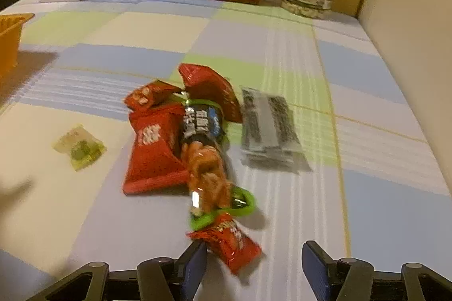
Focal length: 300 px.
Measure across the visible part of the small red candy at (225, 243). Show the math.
Real size ≈ 3.2 cm
Edge pixels: (209, 226), (247, 265)
Apparent size = sqrt((247 - 209)^2 + (265 - 226)^2) = 54 px
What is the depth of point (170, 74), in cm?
30.3
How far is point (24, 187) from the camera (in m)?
0.175
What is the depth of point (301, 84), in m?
0.327
